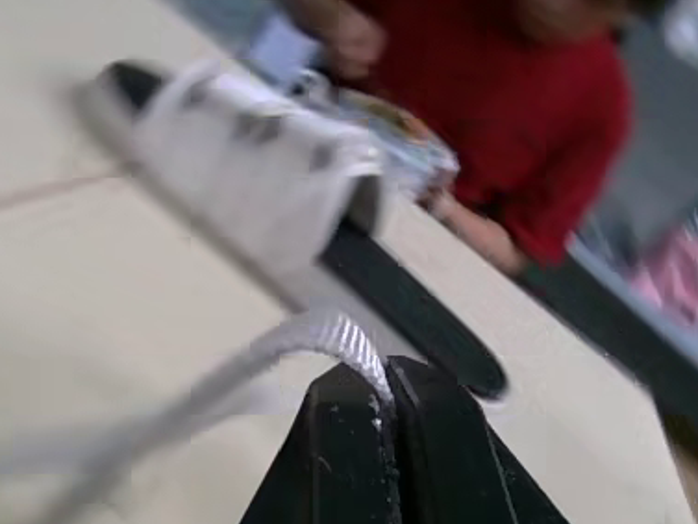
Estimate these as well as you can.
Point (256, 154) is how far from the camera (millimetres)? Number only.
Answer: 323
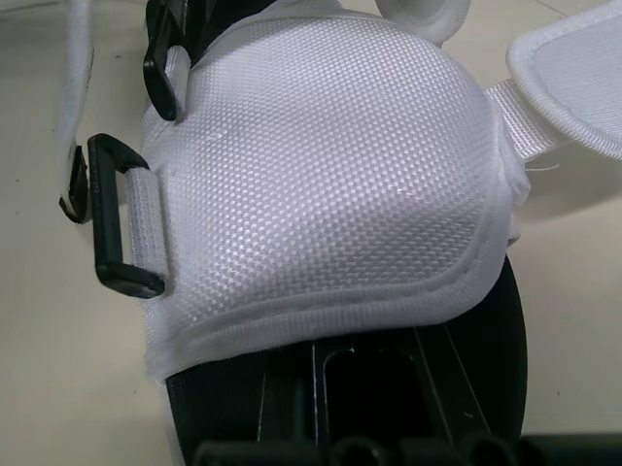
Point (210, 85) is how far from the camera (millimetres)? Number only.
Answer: 91
